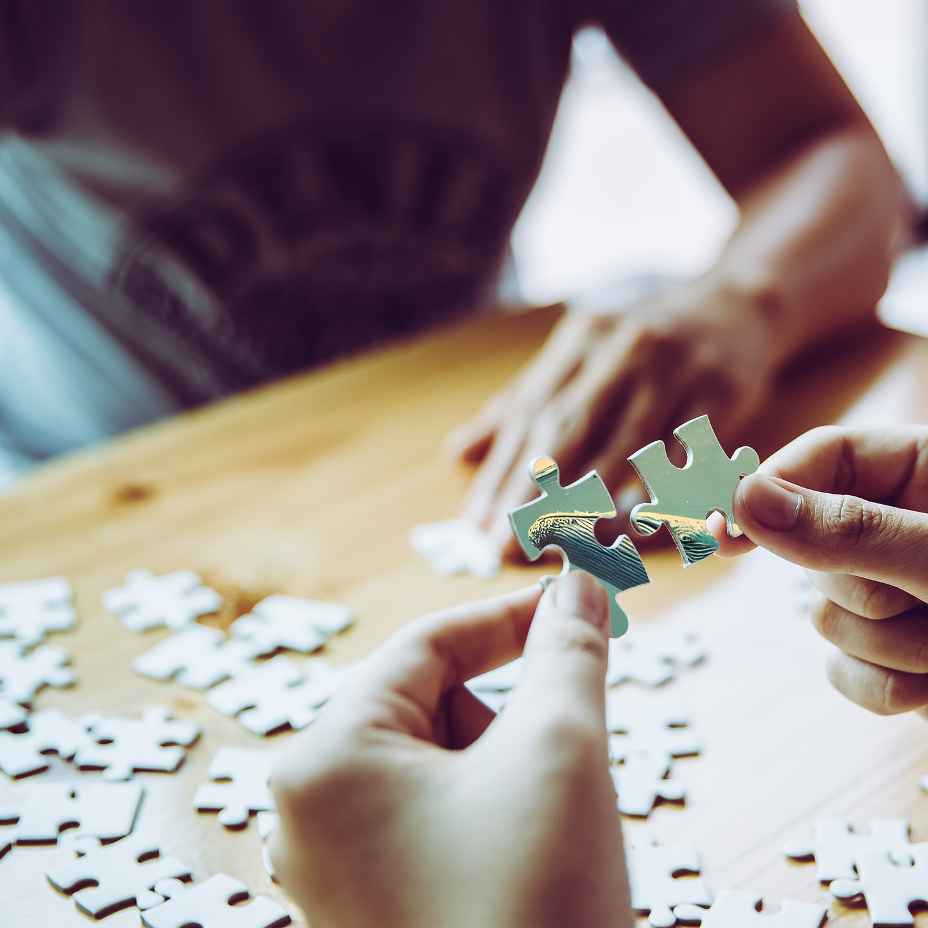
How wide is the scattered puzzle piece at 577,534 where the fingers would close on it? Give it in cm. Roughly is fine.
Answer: 2
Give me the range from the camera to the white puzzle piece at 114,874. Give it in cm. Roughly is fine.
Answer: 25
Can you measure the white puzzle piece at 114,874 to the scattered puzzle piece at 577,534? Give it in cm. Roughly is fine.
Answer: 12
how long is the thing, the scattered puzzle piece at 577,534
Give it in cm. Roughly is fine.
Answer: 4
